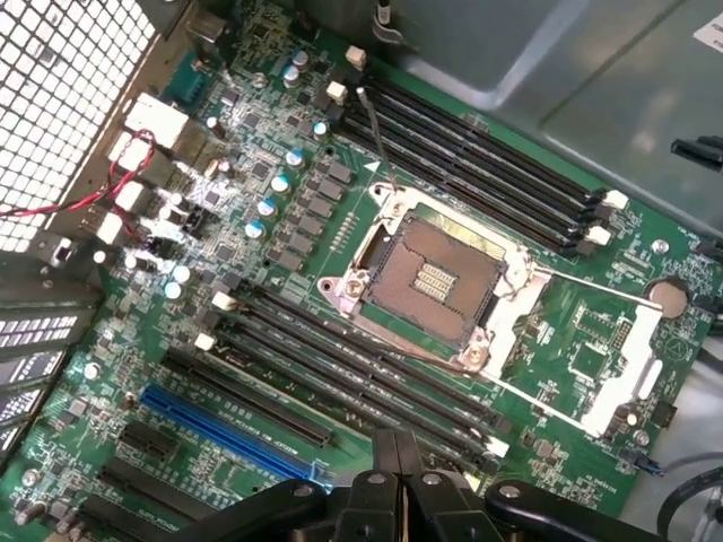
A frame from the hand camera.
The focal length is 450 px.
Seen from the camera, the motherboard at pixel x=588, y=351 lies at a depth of 0.233 metres.
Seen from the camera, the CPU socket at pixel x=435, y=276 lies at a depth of 0.232 metres.
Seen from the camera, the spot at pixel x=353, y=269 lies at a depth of 0.226 metres.
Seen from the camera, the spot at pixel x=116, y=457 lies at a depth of 0.219 metres.
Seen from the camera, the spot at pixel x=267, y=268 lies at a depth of 0.228 metres.
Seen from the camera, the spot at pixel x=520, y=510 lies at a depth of 0.092 metres.
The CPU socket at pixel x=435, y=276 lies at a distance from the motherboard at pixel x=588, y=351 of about 0.090 metres.
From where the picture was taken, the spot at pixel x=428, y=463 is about 0.221 metres away.
